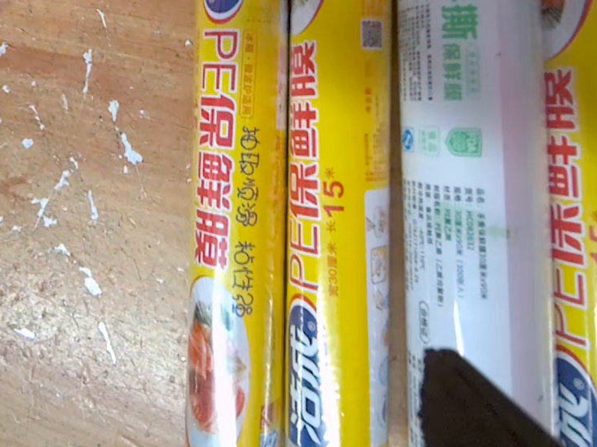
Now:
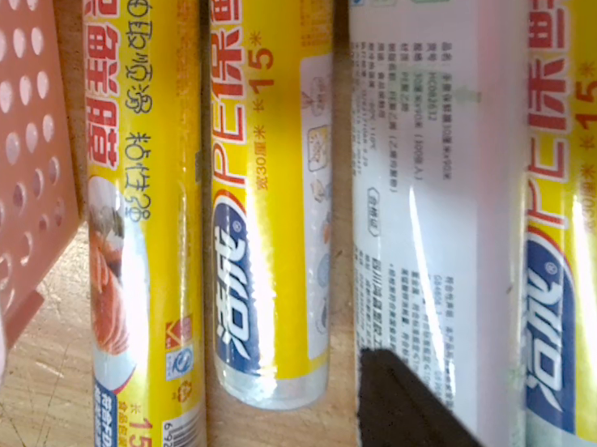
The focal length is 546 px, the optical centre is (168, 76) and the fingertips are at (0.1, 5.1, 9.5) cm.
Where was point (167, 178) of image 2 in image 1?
[261, 281]
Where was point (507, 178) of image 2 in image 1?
[535, 301]
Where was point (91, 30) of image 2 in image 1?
[207, 157]
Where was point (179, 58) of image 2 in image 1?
[274, 183]
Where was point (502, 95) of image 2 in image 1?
[528, 232]
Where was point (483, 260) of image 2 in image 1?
[517, 371]
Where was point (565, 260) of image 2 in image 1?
[590, 378]
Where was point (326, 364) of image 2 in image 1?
out of view
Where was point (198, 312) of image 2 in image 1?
[278, 400]
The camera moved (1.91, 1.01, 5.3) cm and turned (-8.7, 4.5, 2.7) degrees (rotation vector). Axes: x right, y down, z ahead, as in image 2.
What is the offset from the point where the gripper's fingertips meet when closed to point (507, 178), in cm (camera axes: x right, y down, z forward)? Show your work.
In image 1: (535, 301)
Lens distortion: small
Without the rotation = (535, 301) rotated by (8.7, -4.5, -2.7) degrees = (468, 186)
Parallax in x = 468 − 507 = -39 px
Pixels from centre = 468 − 168 = 300 px
Depth = (focal length × move right − pixels from centre × move ahead) / parallax = (546 × 1.91 − 300 × 5.3) / (-39) = (1042.86 − 1590) / (-39) = -547.14 / (-39) = 14.0 cm
Right of the camera = (x − centre x) × depth / focal length = (507 − 168) × 14.0 / 546 = 8.7 cm
Down from the camera = (y − centre y) × depth / focal length = (178 − 76) × 14.0 / 546 = 2.6 cm
Offset = (right, down, depth) − fingertips = (8.7, 2.6, 14.0) − (0.1, 5.1, 9.5) = (8.6, -2.5, 4.5) cm
If I closed now, would that point be between the fingertips? no
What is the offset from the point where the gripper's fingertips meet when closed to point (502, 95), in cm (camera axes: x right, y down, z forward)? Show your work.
In image 1: (528, 232)
Lens distortion: small
Without the rotation = (528, 232) rotated by (8.7, -4.5, -2.7) degrees = (465, 126)
Parallax in x = 465 − 502 = -37 px
Pixels from centre = 465 − 168 = 297 px
Depth = (focal length × move right − pixels from centre × move ahead) / parallax = (546 × 1.91 − 297 × 5.3) / (-37) = (1042.86 − 1574.1) / (-37) = -531.24 / (-37) = 14.4 cm
Right of the camera = (x − centre x) × depth / focal length = (502 − 168) × 14.4 / 546 = 8.8 cm
Down from the camera = (y − centre y) × depth / focal length = (95 − 76) × 14.4 / 546 = 0.5 cm
Offset = (right, down, depth) − fingertips = (8.8, 0.5, 14.4) − (0.1, 5.1, 9.5) = (8.7, -4.6, 4.9) cm
If I closed now, would that point be between the fingertips? no
